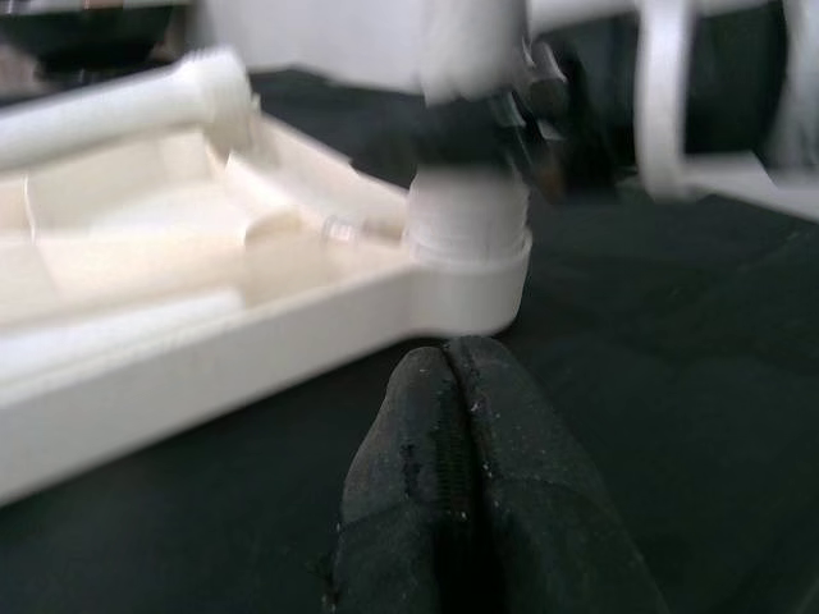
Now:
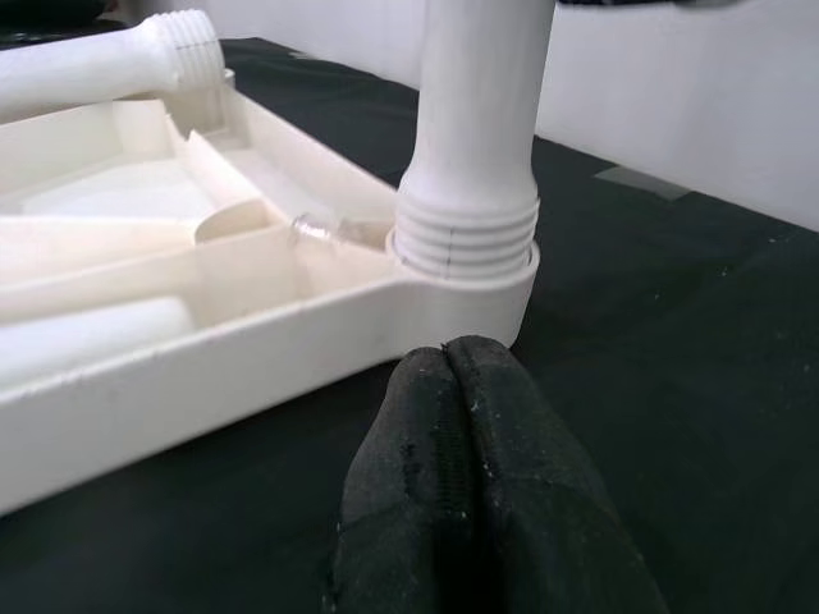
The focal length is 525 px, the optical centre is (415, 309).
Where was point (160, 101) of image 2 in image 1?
[199, 132]
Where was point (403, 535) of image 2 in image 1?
on the gripper
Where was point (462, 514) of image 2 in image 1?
on the gripper
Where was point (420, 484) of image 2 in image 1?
on the gripper
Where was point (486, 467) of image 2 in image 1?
on the gripper
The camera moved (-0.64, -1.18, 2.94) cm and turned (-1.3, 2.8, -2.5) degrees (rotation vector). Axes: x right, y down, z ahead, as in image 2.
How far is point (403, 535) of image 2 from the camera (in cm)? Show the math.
Same point in image 1: it moves with the camera, so can't triangulate
Depth ≈ 5.5 cm
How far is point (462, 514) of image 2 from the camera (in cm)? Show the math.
Same point in image 1: it moves with the camera, so can't triangulate
Depth ≈ 5.9 cm
